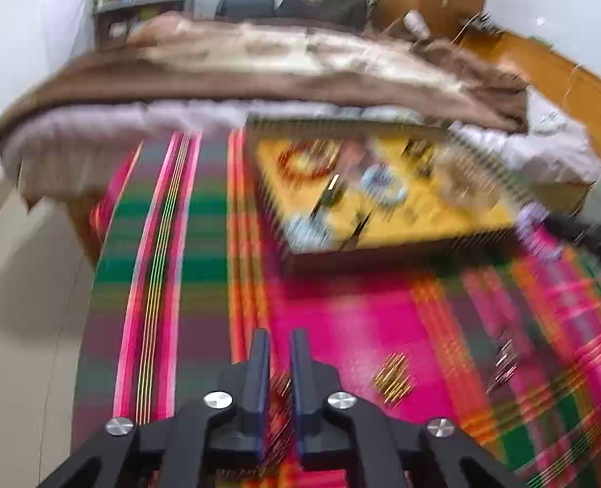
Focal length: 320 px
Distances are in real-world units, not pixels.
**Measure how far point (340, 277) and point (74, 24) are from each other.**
232.6 centimetres

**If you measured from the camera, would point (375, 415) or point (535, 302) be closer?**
point (375, 415)

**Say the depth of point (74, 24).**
130.5 centimetres

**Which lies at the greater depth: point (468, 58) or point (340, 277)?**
point (468, 58)

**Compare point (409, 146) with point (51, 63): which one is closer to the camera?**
point (409, 146)

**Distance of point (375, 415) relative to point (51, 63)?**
212.0 centimetres

